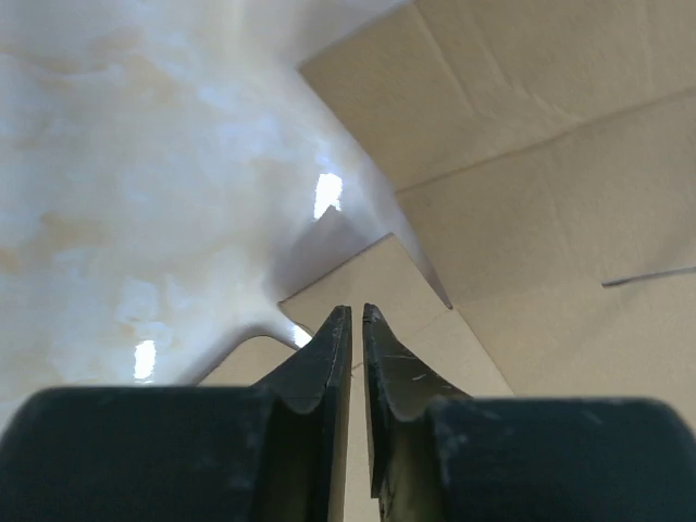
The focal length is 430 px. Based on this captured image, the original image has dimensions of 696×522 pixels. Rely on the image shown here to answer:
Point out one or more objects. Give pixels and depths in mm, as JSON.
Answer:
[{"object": "paper box", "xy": [544, 163], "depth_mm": 172}]

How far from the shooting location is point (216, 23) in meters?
0.138

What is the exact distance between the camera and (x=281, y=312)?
0.181 m

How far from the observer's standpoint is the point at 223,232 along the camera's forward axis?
6.30 inches

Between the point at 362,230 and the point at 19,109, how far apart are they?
0.406ft

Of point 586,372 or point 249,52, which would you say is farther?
point 586,372

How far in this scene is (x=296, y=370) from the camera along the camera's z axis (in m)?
0.088

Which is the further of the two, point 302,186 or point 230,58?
point 302,186

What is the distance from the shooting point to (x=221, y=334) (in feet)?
0.565

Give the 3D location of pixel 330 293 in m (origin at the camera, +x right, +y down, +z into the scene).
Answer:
(-0.010, 0.014, 0.184)

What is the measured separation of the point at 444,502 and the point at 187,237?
0.144m

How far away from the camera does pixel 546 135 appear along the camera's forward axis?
0.166 m

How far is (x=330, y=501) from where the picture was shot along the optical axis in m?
0.073

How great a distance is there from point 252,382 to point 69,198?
0.327 feet

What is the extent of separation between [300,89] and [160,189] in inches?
2.44

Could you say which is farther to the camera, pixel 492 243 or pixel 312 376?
pixel 492 243

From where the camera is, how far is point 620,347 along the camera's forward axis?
0.234m

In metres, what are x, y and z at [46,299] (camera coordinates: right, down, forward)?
(-0.103, 0.013, 0.141)
